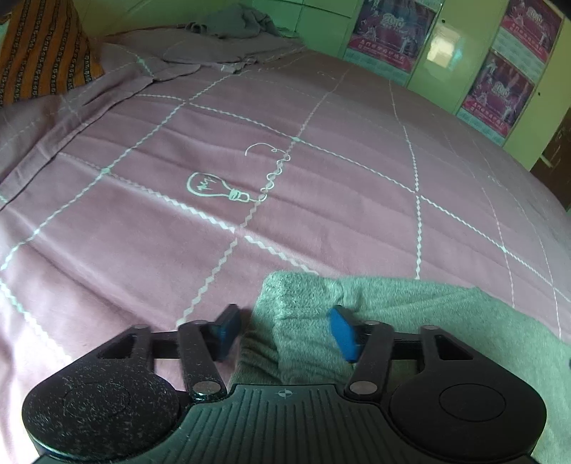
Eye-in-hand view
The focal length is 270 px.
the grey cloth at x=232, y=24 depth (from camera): 59.3 centimeters
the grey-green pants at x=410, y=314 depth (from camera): 16.3 centimeters
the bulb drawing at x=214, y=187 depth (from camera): 21.9 centimeters
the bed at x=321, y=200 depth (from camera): 23.7 centimeters
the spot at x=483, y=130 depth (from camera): 121.1 centimeters
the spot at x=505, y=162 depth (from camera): 62.4 centimeters
